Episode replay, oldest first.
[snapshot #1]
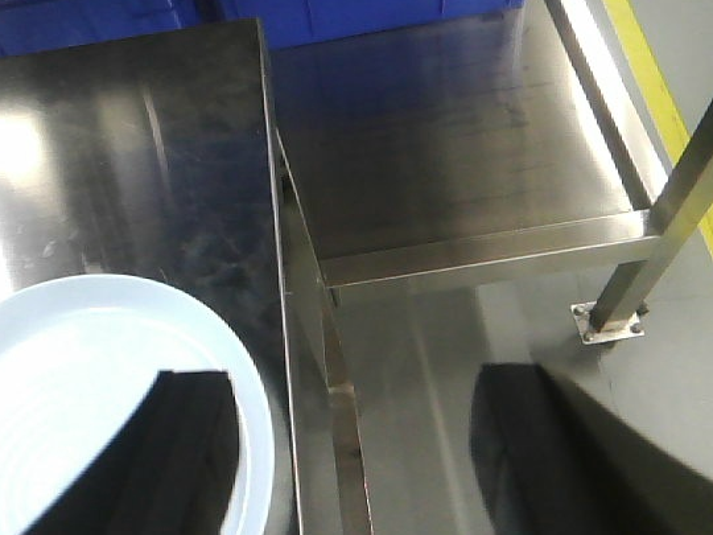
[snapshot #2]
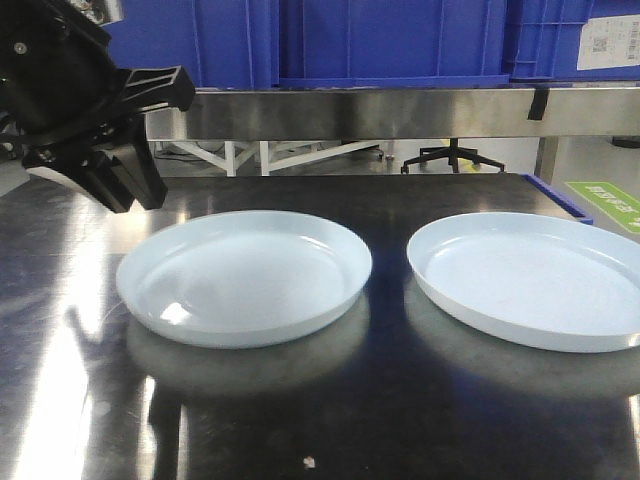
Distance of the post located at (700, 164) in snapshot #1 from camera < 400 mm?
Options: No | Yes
No
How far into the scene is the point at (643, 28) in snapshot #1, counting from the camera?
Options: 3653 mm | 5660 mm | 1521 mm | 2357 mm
1521 mm
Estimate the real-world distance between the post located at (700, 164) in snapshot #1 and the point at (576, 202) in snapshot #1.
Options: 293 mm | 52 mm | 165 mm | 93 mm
165 mm
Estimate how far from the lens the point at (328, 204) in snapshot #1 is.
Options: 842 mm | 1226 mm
842 mm
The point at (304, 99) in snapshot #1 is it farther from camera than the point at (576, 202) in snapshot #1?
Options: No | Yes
Yes
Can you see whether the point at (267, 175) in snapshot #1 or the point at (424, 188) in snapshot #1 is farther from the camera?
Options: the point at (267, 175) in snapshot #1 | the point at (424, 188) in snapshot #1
the point at (424, 188) in snapshot #1
